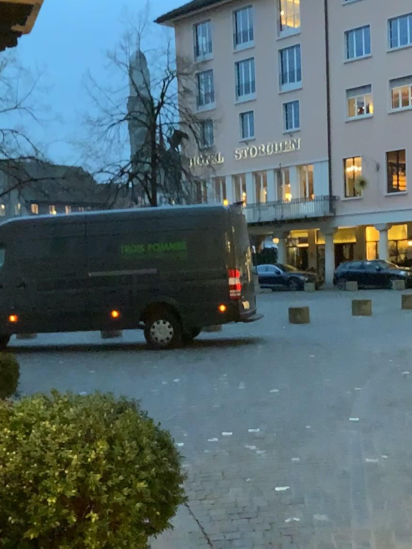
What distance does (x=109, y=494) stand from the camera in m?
2.16

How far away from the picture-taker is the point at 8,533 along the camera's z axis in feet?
6.77

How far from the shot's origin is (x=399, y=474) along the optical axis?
4776 millimetres

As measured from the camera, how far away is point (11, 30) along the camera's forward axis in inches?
180

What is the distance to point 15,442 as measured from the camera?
7.15 feet
